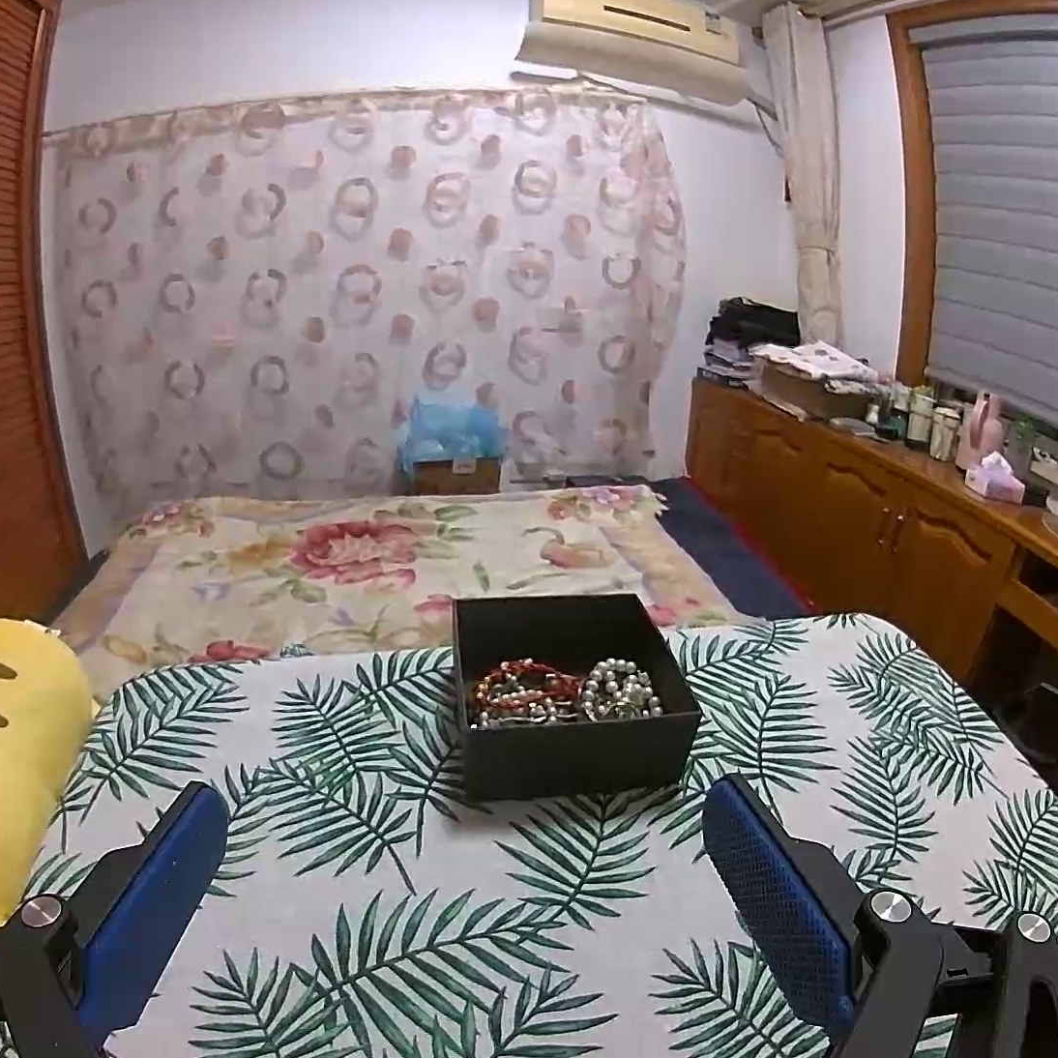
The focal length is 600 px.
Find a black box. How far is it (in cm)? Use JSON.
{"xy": [513, 763], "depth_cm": 30.4}
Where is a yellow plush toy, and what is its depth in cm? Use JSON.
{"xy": [8, 690], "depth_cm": 50.2}
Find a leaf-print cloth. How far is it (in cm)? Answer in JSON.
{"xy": [416, 999], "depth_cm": 22.0}
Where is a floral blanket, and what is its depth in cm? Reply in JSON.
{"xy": [227, 575], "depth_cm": 114.1}
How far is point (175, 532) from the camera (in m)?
1.25
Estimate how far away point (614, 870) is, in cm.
27.8
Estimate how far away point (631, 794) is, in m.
0.32
